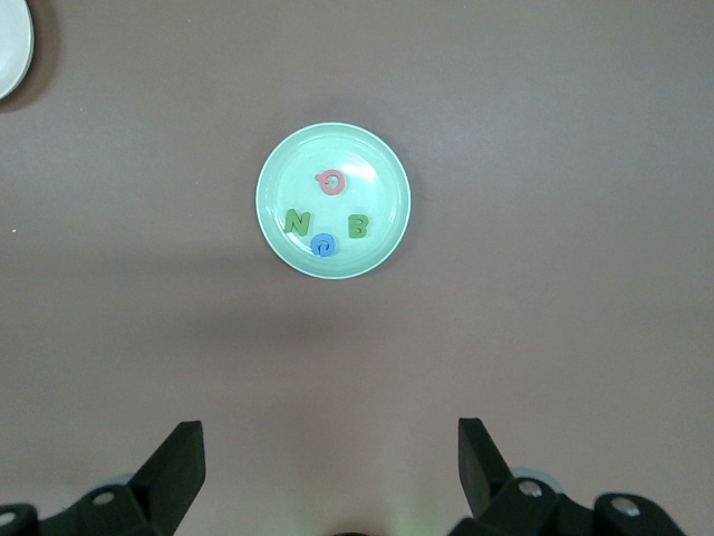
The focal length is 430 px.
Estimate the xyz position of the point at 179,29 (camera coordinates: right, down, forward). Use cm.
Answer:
(-22.9, -30.4, 54.2)

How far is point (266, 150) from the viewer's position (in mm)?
567

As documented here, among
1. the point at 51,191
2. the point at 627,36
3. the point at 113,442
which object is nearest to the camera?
the point at 627,36

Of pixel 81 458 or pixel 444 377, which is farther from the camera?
pixel 81 458

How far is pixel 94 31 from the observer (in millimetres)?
545

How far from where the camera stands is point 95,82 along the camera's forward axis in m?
0.556

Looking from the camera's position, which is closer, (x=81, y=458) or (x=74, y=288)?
(x=74, y=288)

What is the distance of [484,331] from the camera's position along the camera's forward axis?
0.604 metres

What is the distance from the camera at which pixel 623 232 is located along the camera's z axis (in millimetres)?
573

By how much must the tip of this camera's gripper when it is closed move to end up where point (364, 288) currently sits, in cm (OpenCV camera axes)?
(1.7, -3.4, 43.4)

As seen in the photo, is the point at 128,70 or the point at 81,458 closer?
the point at 128,70

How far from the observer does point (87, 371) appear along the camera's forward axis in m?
0.633

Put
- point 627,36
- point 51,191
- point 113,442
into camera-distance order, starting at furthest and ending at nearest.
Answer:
1. point 113,442
2. point 51,191
3. point 627,36

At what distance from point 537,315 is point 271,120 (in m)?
0.445

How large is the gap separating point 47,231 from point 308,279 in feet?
1.213

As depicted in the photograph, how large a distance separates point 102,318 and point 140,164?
22.9 cm

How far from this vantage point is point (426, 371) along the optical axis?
2.028 feet

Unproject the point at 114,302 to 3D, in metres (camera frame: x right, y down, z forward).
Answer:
(-0.350, 0.046, 0.612)

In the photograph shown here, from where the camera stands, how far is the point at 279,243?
571 millimetres

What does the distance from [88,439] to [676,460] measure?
34.80 inches

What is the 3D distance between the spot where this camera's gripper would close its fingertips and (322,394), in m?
0.483

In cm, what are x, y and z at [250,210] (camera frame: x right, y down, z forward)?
(-14.7, -8.0, 58.2)

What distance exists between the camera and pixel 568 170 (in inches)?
22.07

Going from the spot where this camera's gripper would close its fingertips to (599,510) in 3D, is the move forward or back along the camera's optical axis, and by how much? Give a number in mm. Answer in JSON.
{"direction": "back", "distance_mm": 68}

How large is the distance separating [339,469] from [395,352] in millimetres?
206

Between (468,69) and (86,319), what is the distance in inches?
24.67

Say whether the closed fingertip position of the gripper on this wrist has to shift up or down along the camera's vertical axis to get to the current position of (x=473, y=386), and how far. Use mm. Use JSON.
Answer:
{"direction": "down", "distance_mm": 109}
